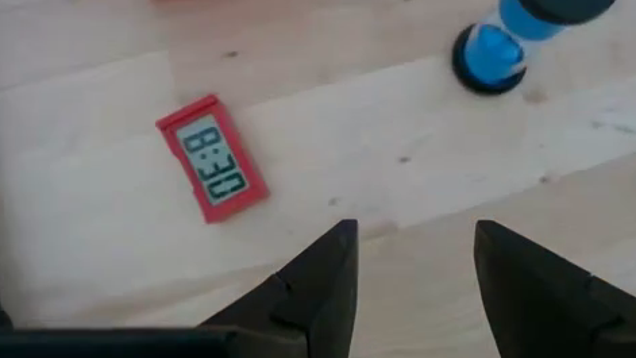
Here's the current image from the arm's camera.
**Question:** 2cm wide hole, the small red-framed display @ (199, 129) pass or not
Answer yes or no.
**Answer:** no

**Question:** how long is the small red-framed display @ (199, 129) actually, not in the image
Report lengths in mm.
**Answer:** 65mm

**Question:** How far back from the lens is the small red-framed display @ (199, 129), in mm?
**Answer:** 243mm

